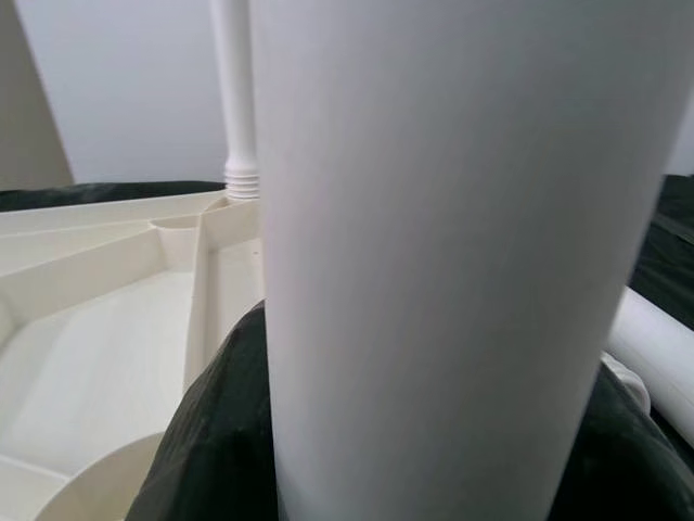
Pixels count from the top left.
Measured from the camera, pixel (x=648, y=428) is 63mm away.
Measured from the camera, pixel (x=393, y=230) is 46mm away.
Measured from the camera, pixel (x=445, y=236) is 45mm away.
Measured from the camera, pixel (x=242, y=384) is 61mm away.
